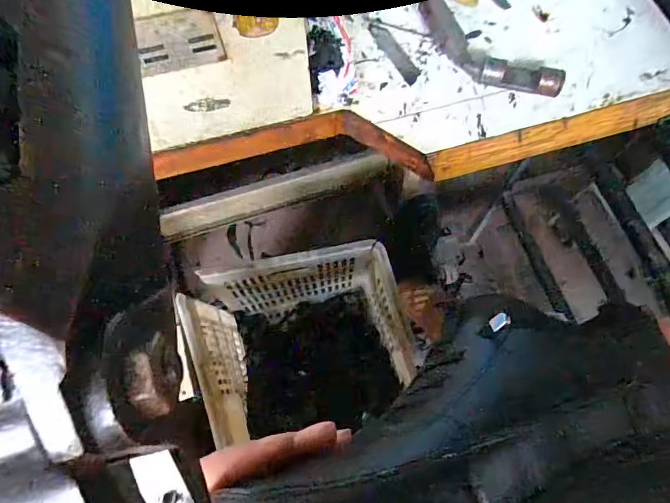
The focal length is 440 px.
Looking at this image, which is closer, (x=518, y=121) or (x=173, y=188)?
(x=518, y=121)

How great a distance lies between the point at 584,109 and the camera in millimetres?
414

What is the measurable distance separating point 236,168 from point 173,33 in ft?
2.25

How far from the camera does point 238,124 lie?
15.83 inches

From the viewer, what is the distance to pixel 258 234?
1190 millimetres

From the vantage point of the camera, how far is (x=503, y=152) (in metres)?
0.42

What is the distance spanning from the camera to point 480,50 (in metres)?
0.45

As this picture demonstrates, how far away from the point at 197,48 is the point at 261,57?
4.8cm

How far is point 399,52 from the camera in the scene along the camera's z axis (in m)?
0.45

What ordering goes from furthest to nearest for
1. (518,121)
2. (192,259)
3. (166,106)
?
(192,259)
(518,121)
(166,106)

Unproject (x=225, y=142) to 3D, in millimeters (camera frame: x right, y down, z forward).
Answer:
(-107, -107, 432)

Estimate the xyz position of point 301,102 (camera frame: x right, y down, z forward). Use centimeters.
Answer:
(-3.0, -13.5, 39.8)

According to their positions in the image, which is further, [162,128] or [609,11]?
[609,11]

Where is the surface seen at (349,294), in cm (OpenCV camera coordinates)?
(3.6, 10.2, 105.2)

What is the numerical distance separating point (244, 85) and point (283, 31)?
5.9cm

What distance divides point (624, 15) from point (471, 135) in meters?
0.23

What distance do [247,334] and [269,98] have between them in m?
0.72

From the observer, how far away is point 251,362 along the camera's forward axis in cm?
100.9

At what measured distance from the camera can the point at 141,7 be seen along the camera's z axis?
284mm

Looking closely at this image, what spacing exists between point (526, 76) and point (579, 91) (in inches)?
2.08

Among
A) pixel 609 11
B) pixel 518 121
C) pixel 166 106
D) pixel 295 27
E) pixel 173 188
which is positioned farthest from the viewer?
pixel 173 188

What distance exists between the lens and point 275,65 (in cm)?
35.2

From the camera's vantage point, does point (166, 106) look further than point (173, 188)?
No
